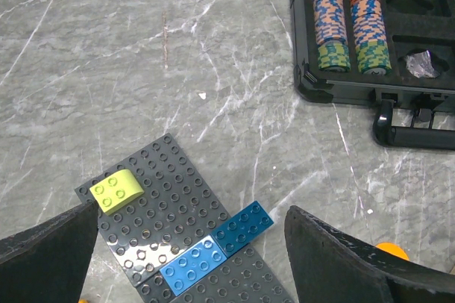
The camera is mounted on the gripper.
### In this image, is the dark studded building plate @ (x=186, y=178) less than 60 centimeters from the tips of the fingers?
yep

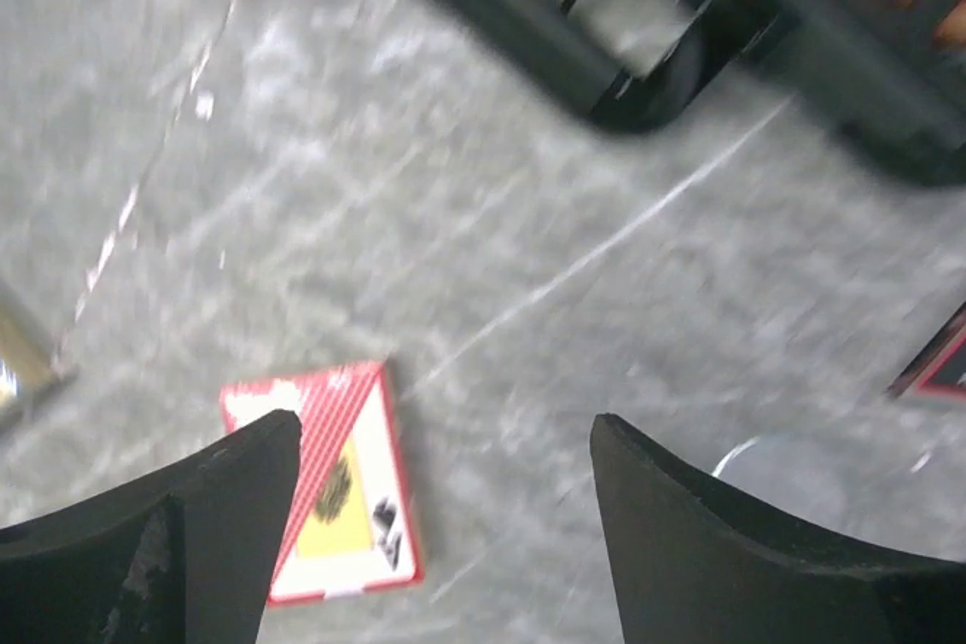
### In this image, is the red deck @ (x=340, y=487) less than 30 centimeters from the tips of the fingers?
yep

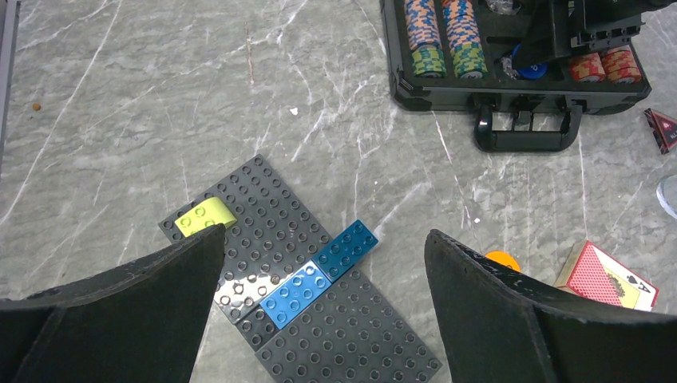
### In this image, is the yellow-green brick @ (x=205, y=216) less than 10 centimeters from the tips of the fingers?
nope

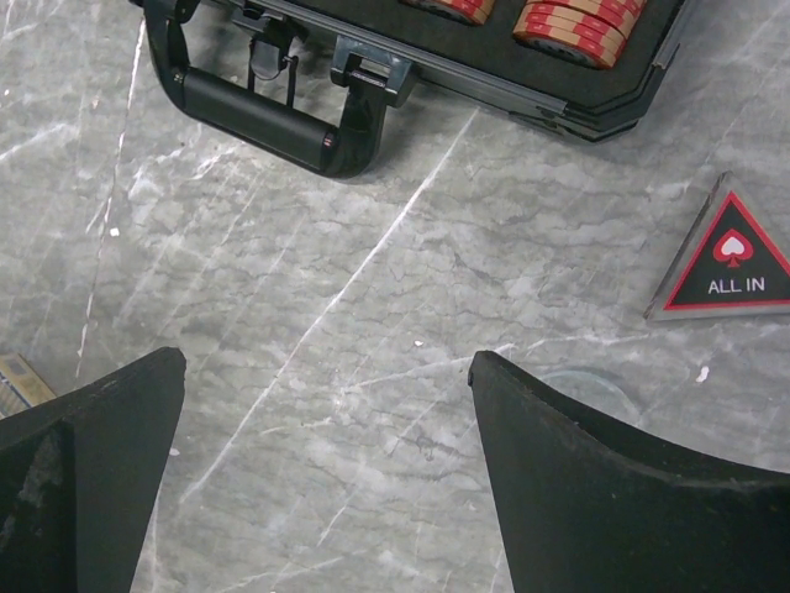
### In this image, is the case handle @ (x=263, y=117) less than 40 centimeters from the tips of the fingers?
yep

